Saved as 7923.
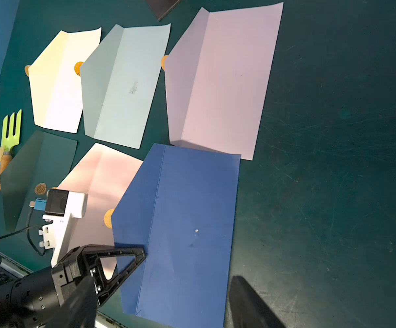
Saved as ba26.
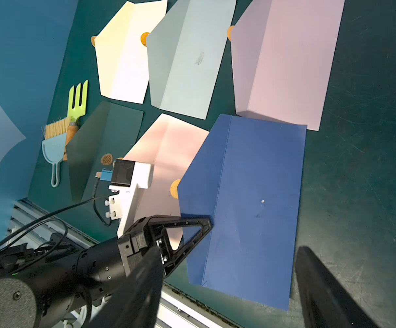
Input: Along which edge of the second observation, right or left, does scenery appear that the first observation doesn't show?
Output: left
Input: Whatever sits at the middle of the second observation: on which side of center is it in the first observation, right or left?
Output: left
